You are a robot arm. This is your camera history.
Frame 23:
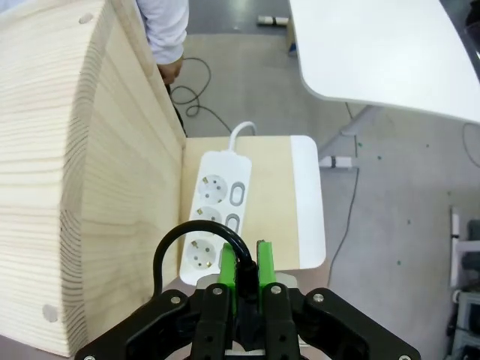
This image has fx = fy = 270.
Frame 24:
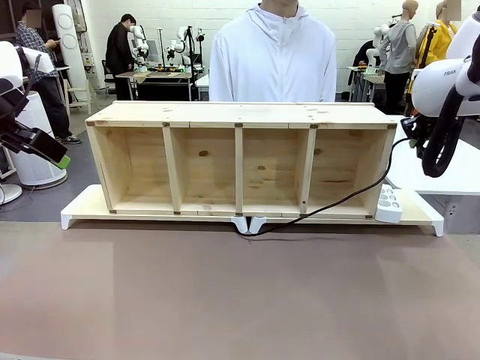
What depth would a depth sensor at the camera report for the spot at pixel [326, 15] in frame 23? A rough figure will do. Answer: 53 cm
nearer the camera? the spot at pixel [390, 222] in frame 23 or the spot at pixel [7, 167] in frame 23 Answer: the spot at pixel [7, 167] in frame 23
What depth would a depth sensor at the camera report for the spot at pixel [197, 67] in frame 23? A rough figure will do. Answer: 143 cm
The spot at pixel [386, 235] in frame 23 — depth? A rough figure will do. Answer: 133 cm
